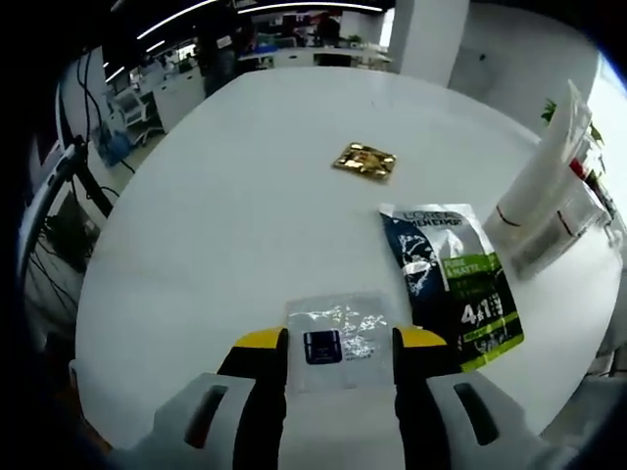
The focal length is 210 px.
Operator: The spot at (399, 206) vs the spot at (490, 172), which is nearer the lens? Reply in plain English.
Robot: In the comparison between the spot at (399, 206) and the spot at (490, 172), the closer to the camera is the spot at (399, 206).
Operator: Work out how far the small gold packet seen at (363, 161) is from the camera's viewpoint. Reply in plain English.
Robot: The distance from the camera to the small gold packet seen at (363, 161) is 22.7 centimetres.
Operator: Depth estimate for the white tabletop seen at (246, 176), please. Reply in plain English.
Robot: The z-distance from the camera to the white tabletop seen at (246, 176) is 20.4 centimetres.
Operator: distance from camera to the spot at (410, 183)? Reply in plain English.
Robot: Seen from the camera, the spot at (410, 183) lies at a depth of 21.2 centimetres.
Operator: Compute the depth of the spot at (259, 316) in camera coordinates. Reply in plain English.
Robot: The spot at (259, 316) appears at a camera distance of 12.7 centimetres.
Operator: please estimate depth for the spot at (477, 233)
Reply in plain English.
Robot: From the lens, the spot at (477, 233) is about 17.9 centimetres away.
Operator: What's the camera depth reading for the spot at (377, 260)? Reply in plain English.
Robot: From where the picture was taken, the spot at (377, 260) is about 15.7 centimetres away.
